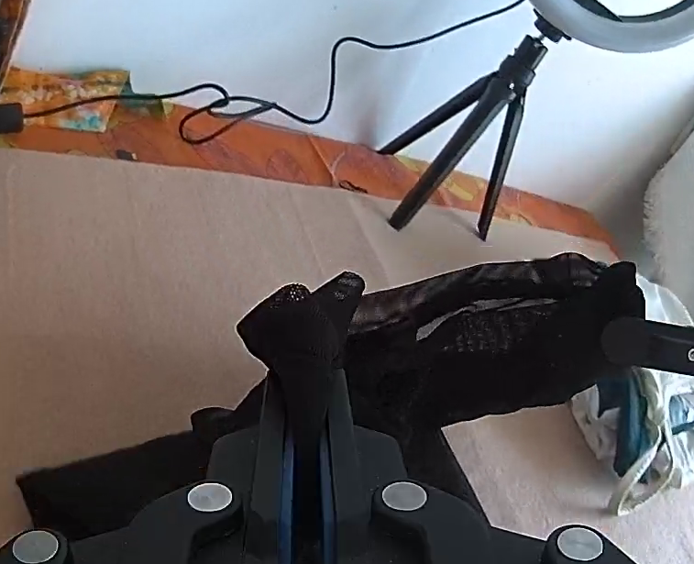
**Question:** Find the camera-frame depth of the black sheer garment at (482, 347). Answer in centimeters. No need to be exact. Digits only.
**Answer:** 21

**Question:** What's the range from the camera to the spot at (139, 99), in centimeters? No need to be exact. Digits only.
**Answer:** 39

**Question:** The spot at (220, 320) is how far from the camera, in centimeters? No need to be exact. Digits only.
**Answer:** 31

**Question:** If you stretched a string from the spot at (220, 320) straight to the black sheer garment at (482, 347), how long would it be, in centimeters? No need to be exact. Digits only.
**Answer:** 16

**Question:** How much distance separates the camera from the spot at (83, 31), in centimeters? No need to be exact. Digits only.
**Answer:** 36

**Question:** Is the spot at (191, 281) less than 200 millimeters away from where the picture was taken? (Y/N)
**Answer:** N

